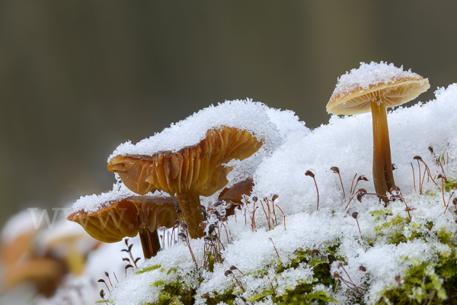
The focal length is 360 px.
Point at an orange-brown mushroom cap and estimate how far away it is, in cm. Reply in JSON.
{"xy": [186, 165], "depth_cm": 9.6}
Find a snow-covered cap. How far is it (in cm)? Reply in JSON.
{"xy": [375, 88], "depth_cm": 7.5}
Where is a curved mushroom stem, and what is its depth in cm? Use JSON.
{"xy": [381, 152], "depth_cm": 8.7}
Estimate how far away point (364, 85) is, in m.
0.077
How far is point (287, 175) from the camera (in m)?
0.098
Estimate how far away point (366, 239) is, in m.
0.077
